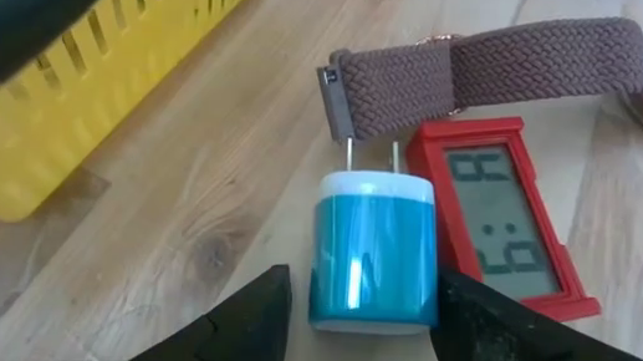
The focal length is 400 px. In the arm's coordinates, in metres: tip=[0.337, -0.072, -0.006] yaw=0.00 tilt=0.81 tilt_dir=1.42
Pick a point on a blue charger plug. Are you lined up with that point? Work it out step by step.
Blue charger plug: at (373, 253)
Where the gripper would land if lowered vertically: (360, 282)
Offset right in the picture ≈ -0.003 m
Offset up in the picture ≈ 0.000 m
Picture right, in the arm's axes = (cos(yaw), sin(yaw)) = (cos(0.00), sin(0.00)) = (1.000, 0.000)
Picture up, in the arm's axes = (-sin(yaw), cos(yaw)) = (0.000, 1.000)
Move = offset right · picture right + offset up · picture up = -0.003 · (1.000, 0.000) + 0.000 · (0.000, 1.000) = (-0.003, 0.000) m
New position = tip + move = (0.337, -0.072) + (-0.003, 0.000) = (0.334, -0.072) m
Length of the move = √((-0.003)² + 0.000²) = 0.003 m
Lined up (within 0.02 m)? 0.003 < 0.02, so yes
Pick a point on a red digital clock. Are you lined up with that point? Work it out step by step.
Red digital clock: at (501, 220)
Where the gripper would land if lowered vertically: (360, 282)
Offset right in the picture ≈ 0.040 m
Offset up in the picture ≈ 0.018 m
Picture right, in the arm's axes = (cos(yaw), sin(yaw)) = (cos(0.00), sin(0.00)) = (1.000, 0.000)
Picture up, in the arm's axes = (-sin(yaw), cos(yaw)) = (0.000, 1.000)
Move = offset right · picture right + offset up · picture up = 0.040 · (1.000, 0.000) + 0.018 · (0.000, 1.000) = (0.040, 0.018) m
New position = tip + move = (0.337, -0.072) + (0.040, 0.018) = (0.377, -0.054) m
Length of the move = √(0.040² + 0.018²) = 0.044 m
Lined up (within 0.02 m)? 0.044 ≥ 0.02, so no
